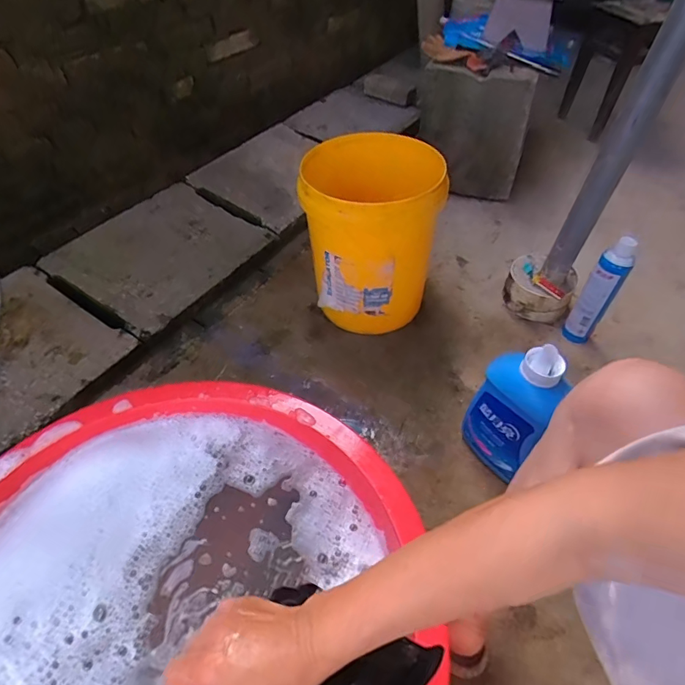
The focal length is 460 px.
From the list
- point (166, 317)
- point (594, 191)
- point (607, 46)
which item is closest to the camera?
point (594, 191)

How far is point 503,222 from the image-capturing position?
1.46 m

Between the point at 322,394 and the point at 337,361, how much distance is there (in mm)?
88

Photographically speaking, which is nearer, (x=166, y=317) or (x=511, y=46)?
(x=166, y=317)

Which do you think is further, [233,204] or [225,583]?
[233,204]

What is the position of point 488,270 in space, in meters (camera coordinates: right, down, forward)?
(0.418, -0.206, 1.306)

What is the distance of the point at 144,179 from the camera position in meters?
1.41

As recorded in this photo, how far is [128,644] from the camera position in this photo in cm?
58.3

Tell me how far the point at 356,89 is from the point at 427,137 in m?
0.81

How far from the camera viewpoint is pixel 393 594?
31.8 centimetres

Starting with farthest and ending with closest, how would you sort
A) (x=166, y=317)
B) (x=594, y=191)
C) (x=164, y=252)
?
(x=164, y=252) > (x=166, y=317) > (x=594, y=191)

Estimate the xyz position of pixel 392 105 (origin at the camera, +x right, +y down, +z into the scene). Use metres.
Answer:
(0.214, -1.019, 1.960)

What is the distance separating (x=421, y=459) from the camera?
905 mm

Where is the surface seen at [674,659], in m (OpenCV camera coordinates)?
(0.262, 0.250, 0.360)

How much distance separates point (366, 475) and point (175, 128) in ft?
4.31

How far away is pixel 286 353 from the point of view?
3.547ft

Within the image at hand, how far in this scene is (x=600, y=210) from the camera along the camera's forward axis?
964 mm

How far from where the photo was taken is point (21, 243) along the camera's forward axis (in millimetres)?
1194

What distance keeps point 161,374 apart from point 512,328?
0.86 m

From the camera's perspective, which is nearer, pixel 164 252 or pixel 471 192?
pixel 164 252

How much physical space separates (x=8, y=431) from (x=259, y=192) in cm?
97.7

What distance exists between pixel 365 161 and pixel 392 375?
510 millimetres

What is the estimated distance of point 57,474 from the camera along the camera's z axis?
2.369ft
